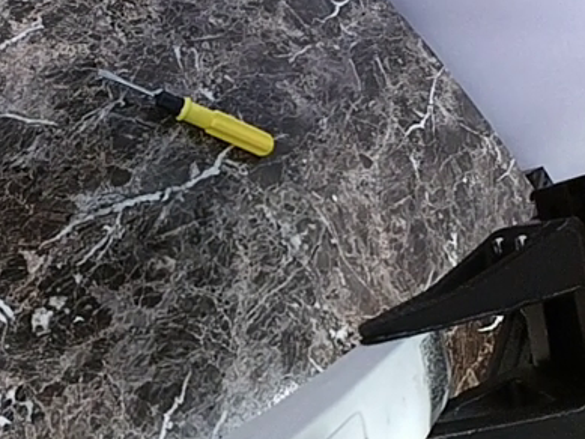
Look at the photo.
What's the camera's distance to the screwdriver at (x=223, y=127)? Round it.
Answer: Somewhere near 38 centimetres.
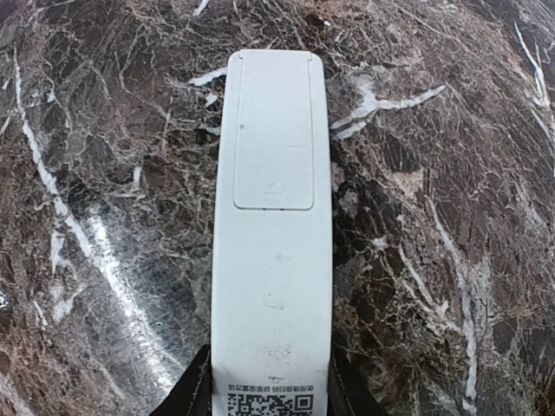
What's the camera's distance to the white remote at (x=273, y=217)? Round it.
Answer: Somewhere near 9 centimetres.
